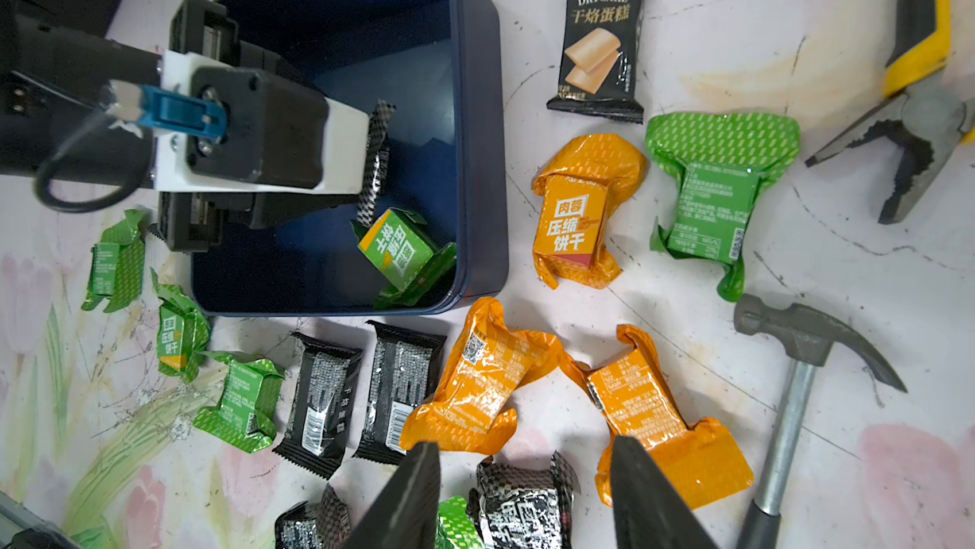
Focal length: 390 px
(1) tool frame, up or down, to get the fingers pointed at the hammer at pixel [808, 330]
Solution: down
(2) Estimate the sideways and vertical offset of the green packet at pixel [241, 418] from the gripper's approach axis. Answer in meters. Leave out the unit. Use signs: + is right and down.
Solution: (-0.197, 0.136)
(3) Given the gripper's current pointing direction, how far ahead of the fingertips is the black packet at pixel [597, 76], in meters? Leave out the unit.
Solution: 0.160
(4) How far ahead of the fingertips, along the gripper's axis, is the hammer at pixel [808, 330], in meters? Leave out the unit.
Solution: 0.074
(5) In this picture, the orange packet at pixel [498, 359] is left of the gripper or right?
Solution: left
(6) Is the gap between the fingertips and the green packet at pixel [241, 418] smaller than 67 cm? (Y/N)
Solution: Y.
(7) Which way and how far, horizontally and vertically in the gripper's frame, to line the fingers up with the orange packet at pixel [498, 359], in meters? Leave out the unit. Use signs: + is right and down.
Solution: (-0.013, 0.053)
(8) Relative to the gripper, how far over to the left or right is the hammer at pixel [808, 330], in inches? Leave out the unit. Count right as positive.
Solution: 4.9
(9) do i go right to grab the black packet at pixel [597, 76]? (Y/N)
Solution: Y.
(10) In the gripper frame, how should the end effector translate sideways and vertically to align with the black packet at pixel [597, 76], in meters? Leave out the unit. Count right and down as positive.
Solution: (0.039, -0.069)
